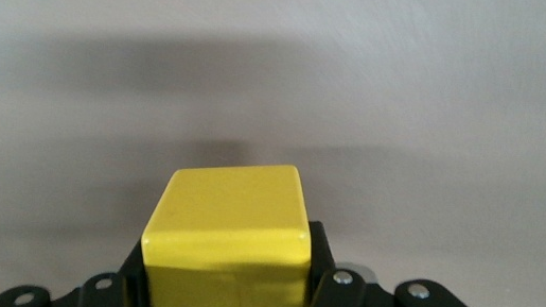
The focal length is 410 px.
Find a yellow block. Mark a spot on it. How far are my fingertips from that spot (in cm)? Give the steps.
Where the fingertips would meet: at (235, 243), depth ≈ 16.4 cm
Yellow block: at (228, 243), depth ≈ 12.3 cm
Forward = object depth − fingertip depth = 12.3 − 16.4 = -4.1 cm
Right of the fingertips ≈ 0.1 cm
Down from the fingertips ≈ -1.5 cm
Distance = √(forward² + right² + down²) = √((-4.1)² + 0.1² + (-1.5)²) = 4.4 cm
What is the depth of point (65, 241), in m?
0.23
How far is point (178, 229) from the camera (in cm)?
12.4
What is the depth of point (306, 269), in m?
0.12
